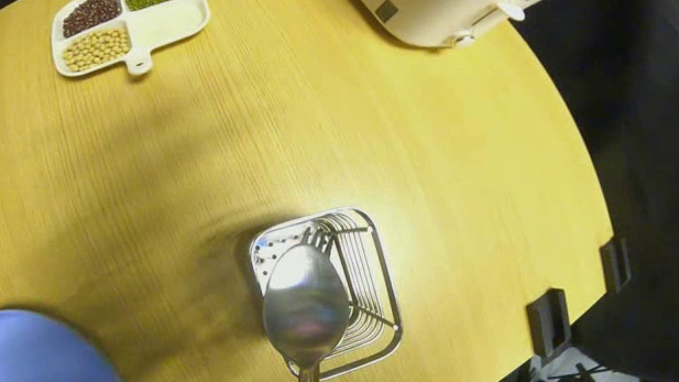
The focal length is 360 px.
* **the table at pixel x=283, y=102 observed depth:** 12.3 inches
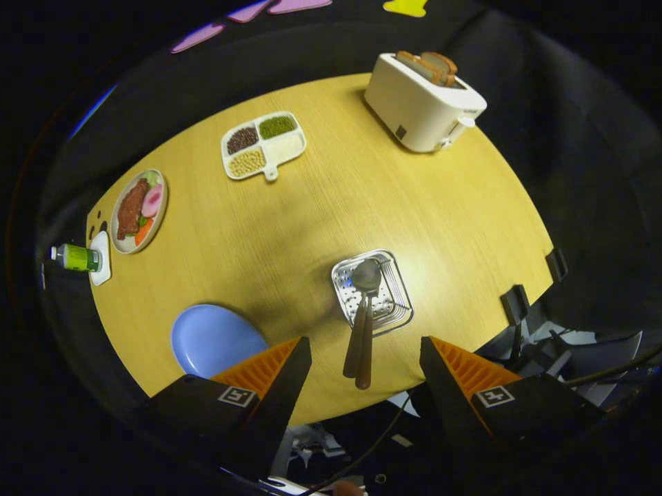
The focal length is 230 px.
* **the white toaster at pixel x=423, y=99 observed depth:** 8.9 inches
